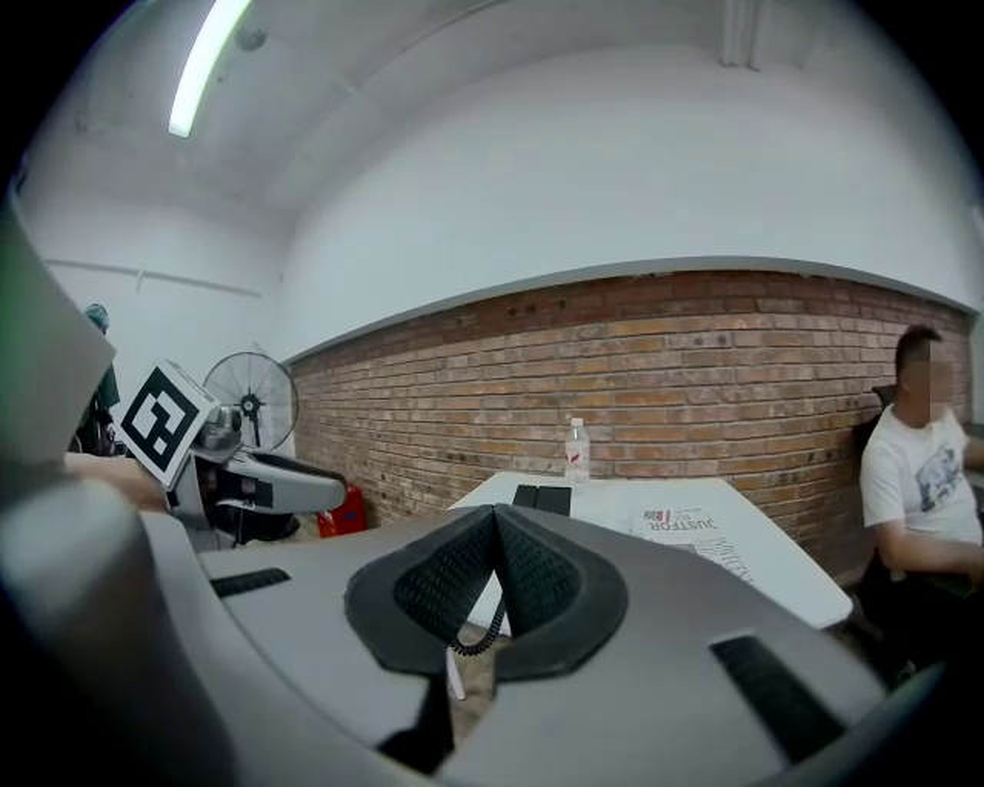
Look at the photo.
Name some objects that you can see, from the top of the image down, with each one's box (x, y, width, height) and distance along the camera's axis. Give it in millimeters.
- clear plastic bottle: [564, 418, 26, 65]; 622 mm
- red plastic container: [315, 483, 51, 55]; 1125 mm
- black rectangular object: [512, 484, 26, 25]; 472 mm
- black rectangular object: [535, 486, 37, 30]; 449 mm

